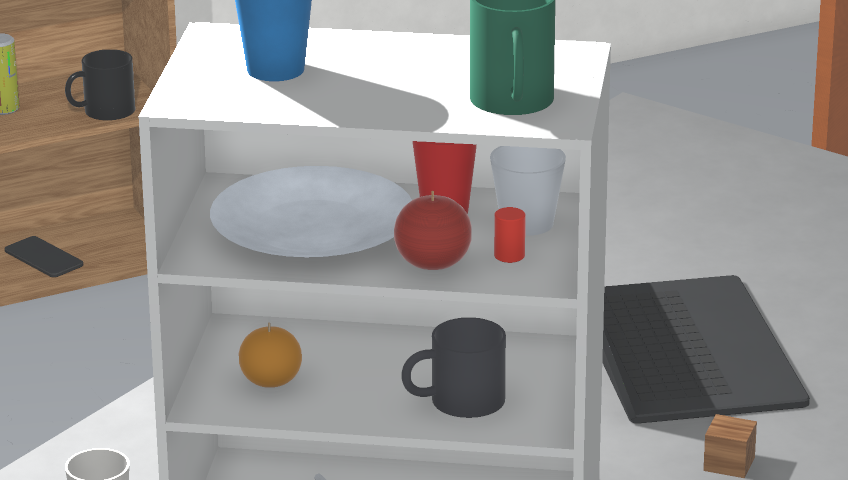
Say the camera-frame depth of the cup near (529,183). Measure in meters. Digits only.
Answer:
2.94
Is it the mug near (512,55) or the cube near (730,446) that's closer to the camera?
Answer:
mug
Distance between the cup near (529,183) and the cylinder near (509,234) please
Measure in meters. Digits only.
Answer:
0.07
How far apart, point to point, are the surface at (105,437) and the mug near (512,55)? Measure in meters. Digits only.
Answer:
0.81
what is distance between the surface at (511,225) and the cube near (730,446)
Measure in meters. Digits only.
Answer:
0.48
